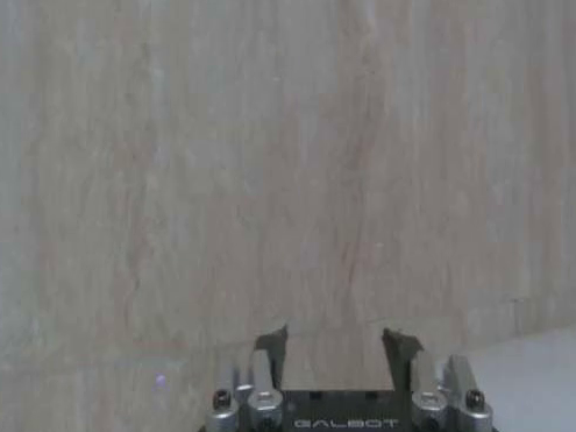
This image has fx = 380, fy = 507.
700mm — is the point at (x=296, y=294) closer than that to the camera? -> yes
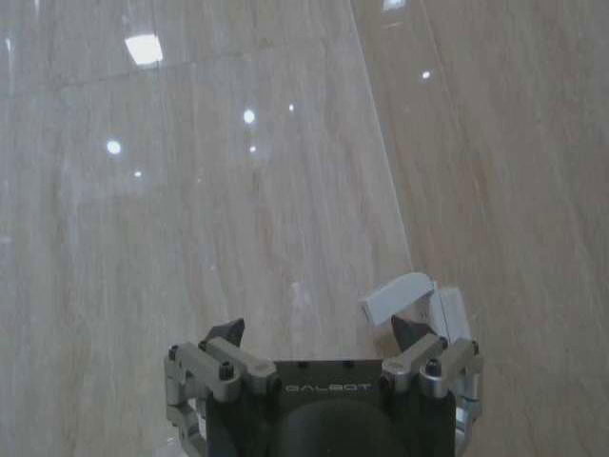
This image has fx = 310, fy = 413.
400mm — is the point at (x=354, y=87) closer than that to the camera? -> no
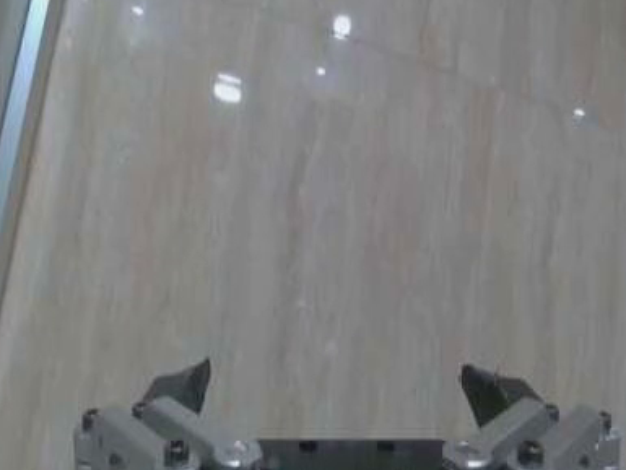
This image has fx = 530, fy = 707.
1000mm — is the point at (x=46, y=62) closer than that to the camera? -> yes
